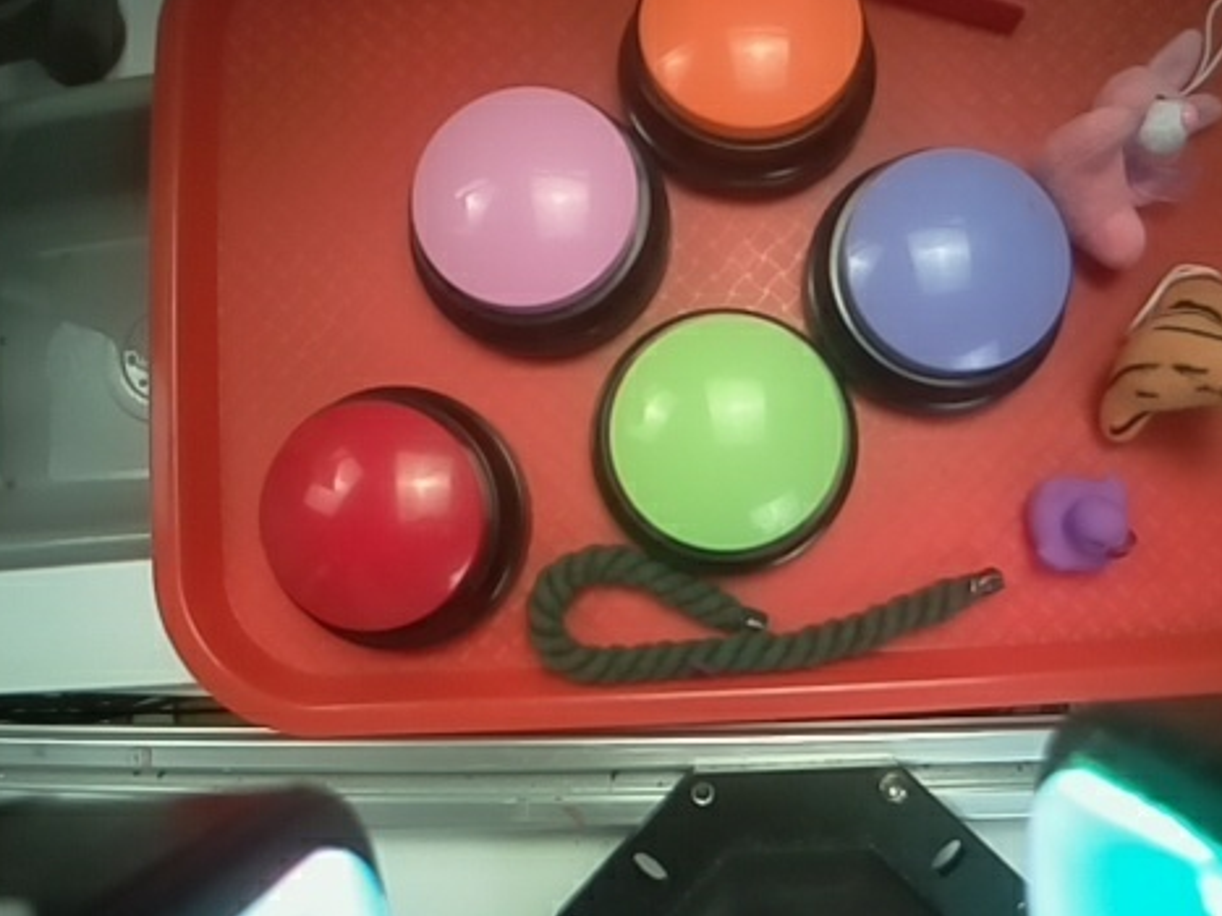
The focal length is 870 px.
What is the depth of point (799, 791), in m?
0.268
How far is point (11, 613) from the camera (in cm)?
28.6
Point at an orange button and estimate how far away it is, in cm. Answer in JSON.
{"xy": [747, 30], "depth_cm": 26.5}
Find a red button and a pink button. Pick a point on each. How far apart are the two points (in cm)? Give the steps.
Red button: at (372, 509), depth: about 25.9 cm
Pink button: at (527, 200), depth: about 26.4 cm
Difference in the image plane: about 10.6 cm
Depth difference = 26.4 - 25.9 = 0.5 cm
Straight-line distance = sqrt(difference in the image plane^2 + depth difference^2) = sqrt(10.6^2 + 0.5^2) = 10.6 cm
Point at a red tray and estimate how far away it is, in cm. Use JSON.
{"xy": [213, 367], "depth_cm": 29.0}
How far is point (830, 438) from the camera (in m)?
0.264
